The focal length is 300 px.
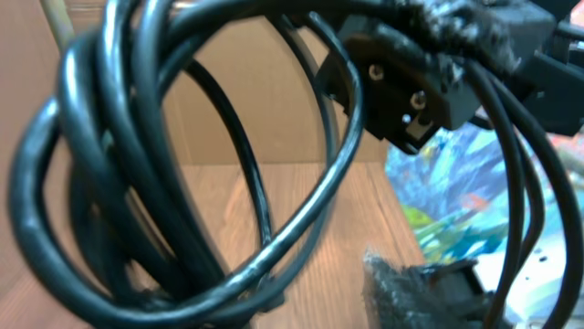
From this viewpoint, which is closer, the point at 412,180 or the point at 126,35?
the point at 126,35

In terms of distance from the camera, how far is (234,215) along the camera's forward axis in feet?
2.359

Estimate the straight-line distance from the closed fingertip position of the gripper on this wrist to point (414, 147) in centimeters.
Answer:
10.0

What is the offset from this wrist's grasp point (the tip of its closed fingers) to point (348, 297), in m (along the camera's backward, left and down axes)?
(-0.428, -0.099, 0.200)

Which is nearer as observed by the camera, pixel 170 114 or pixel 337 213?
pixel 337 213

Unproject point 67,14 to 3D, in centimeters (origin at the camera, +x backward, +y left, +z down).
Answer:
(-70.2, 54.0, -36.0)

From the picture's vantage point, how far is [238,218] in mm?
709

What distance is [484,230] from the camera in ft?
3.515

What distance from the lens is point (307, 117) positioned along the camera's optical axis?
0.833 m

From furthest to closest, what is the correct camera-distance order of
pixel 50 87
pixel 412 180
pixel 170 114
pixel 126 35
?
pixel 412 180 → pixel 170 114 → pixel 50 87 → pixel 126 35

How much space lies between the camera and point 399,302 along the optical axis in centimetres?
7.4

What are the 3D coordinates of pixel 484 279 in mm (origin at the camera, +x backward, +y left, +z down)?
(-339, -221, 131)

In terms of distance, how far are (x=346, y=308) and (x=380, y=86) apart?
0.465m

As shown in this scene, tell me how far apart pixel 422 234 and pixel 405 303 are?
3.718 ft

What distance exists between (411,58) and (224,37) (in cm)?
74.2

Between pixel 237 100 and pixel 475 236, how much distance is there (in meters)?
0.975

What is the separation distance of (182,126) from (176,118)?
0.090 feet

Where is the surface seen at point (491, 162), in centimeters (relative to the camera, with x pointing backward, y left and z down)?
(-91.8, -61.9, -0.9)

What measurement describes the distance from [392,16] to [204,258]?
0.070 m

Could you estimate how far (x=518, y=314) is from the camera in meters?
0.308

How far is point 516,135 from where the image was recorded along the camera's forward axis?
0.090 metres

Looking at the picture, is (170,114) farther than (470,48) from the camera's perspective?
Yes

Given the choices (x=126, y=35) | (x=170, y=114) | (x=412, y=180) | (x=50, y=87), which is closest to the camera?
(x=126, y=35)

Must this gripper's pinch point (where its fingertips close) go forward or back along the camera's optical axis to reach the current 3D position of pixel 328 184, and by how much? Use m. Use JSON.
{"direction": "back", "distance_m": 0.028}

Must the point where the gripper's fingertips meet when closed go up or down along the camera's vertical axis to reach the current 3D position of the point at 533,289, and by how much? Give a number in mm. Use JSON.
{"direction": "down", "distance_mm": 94}

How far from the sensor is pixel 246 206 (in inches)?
29.46

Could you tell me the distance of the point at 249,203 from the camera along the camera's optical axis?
0.759 metres
